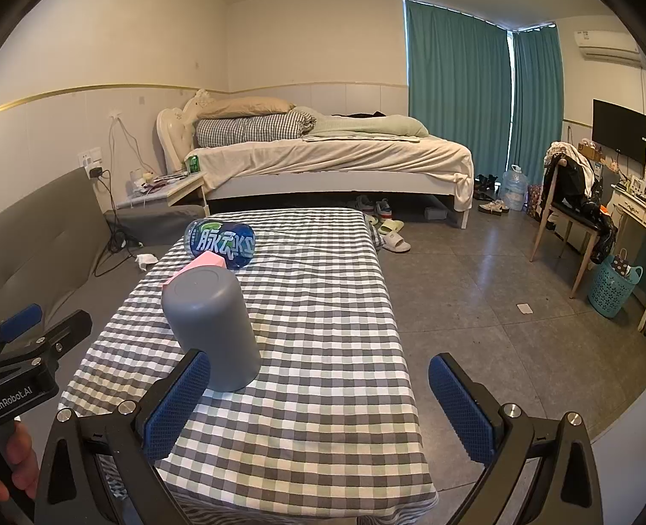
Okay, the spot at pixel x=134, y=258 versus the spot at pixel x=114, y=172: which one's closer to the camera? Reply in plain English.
Pretty sure it's the spot at pixel x=134, y=258.
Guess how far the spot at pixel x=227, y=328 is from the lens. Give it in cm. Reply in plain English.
Looks like 18.7 centimetres.
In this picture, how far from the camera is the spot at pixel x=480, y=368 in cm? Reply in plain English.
The depth is 75.8 centimetres.
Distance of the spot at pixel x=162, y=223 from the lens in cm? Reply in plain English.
About 94.6 centimetres from the camera.
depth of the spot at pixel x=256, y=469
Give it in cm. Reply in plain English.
Around 14.8 centimetres.
